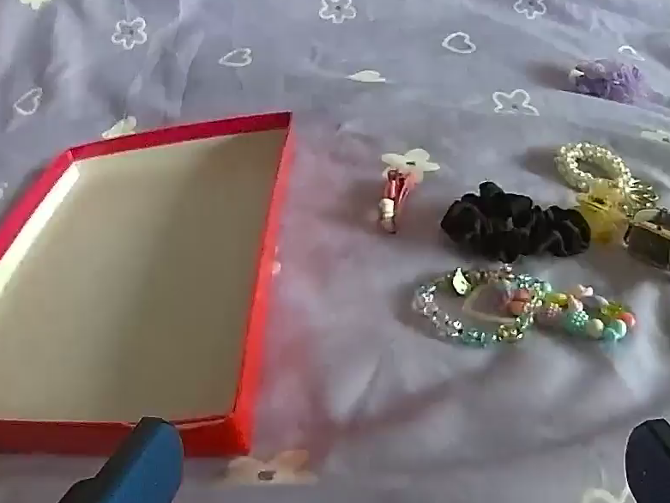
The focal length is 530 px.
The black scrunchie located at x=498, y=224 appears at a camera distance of 0.31 metres.
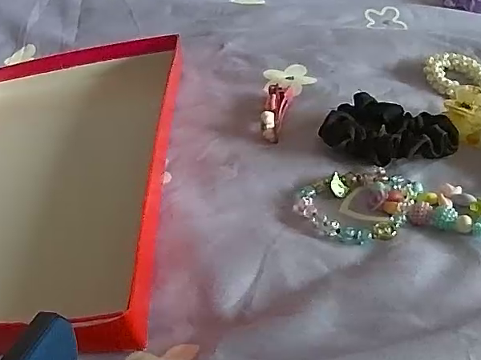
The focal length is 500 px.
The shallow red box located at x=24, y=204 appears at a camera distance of 0.29 metres.
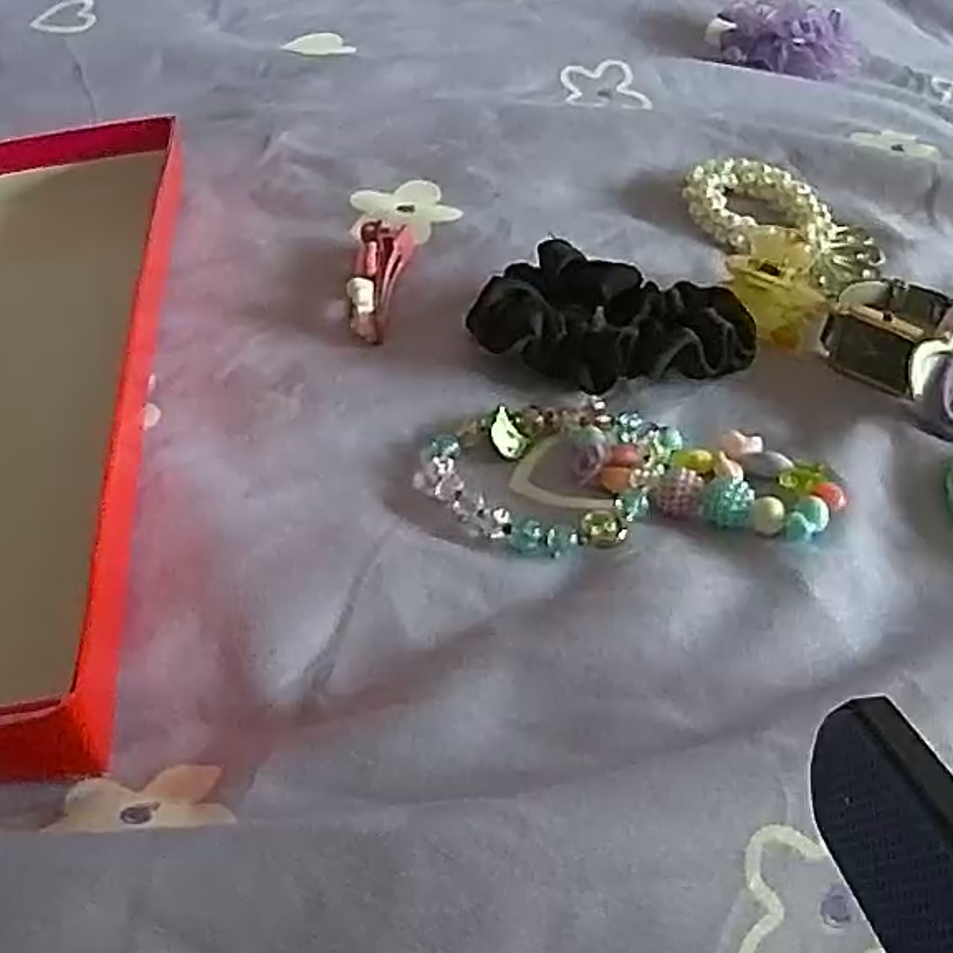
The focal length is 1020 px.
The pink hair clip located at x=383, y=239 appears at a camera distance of 0.35 metres.
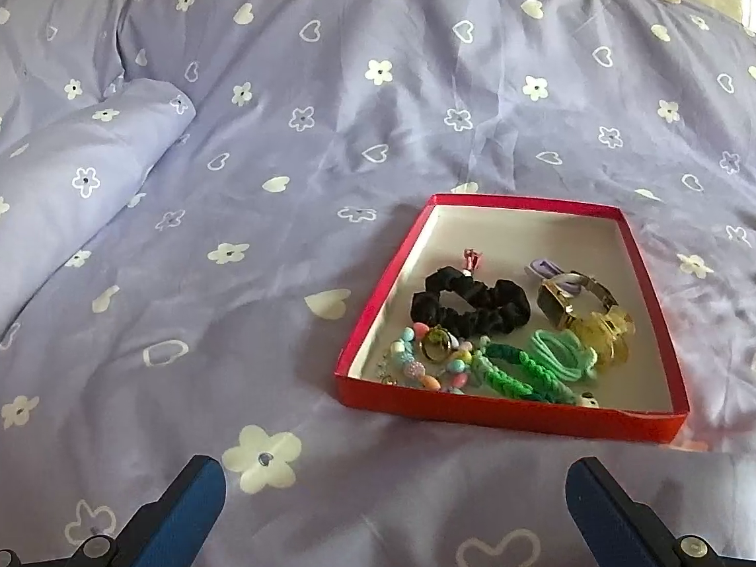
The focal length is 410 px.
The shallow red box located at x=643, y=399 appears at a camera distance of 0.22 metres.
